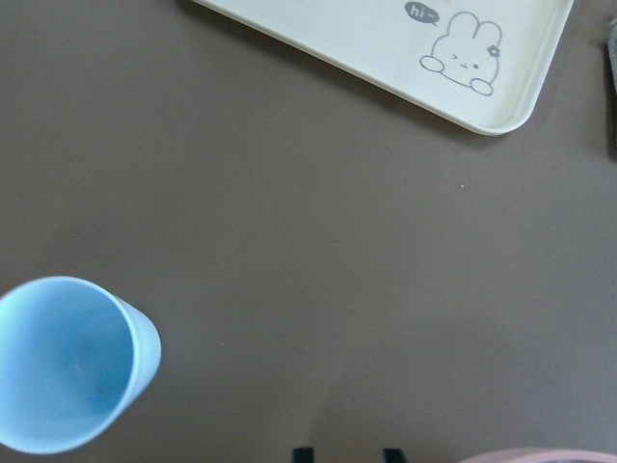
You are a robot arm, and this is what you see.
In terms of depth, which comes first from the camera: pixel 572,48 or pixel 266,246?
pixel 266,246

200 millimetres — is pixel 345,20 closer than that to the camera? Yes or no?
no

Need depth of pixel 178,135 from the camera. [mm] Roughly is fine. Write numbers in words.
three hundred seventeen millimetres

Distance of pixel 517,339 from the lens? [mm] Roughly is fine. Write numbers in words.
three hundred three millimetres

